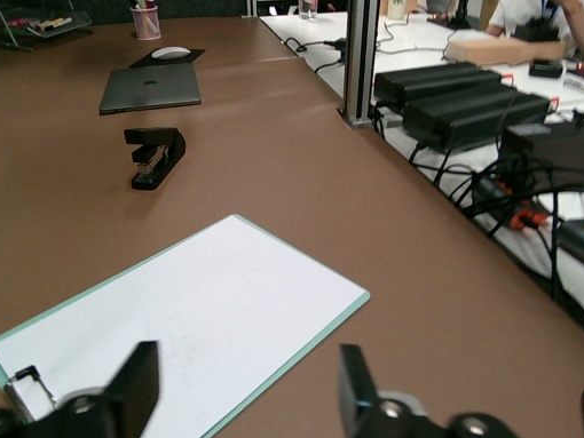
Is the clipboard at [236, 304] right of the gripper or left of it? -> left
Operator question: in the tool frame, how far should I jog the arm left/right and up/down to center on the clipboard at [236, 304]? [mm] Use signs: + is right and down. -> [-32, 75]
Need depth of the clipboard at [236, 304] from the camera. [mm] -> 446
